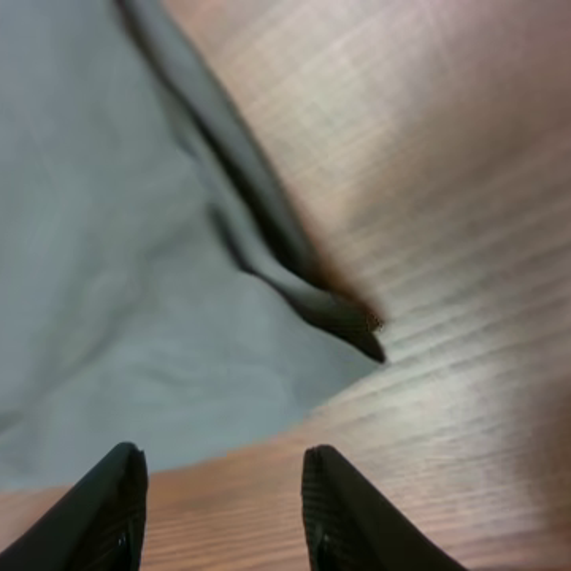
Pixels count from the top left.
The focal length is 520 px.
[request] what is distance of the grey fabric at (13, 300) to the camera
[reply] The scene depth at the grey fabric is 271 mm.
[request] Which way should I jog the tool to line it up with the grey fabric, left or right?
[reply] To center on the grey fabric, the arm must translate left.
